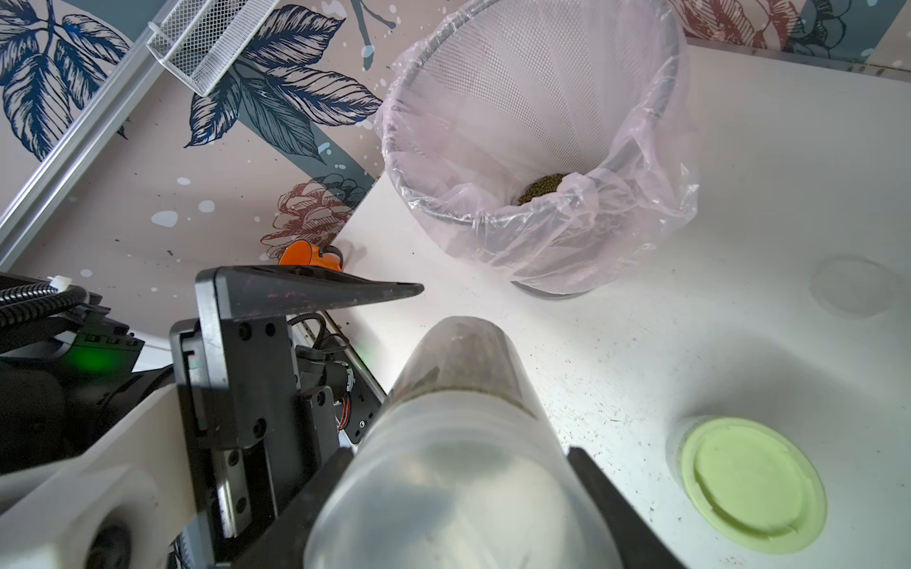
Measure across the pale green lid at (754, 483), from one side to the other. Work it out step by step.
Actual size ≈ 7.7 cm
Edge pixels: (719, 531), (787, 439)
Size in the image = √((787 - 719)² + (531 - 439)²) = 114 px
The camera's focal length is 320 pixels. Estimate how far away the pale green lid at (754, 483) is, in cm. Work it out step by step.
Distance = focal length × actual size / size in the image = 320 × 7.7 / 114 = 21.6 cm
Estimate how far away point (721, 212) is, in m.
0.408
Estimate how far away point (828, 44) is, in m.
0.420
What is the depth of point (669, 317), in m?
0.395
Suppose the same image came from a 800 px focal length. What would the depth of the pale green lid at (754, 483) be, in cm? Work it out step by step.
Distance = focal length × actual size / size in the image = 800 × 7.7 / 114 = 54.0 cm
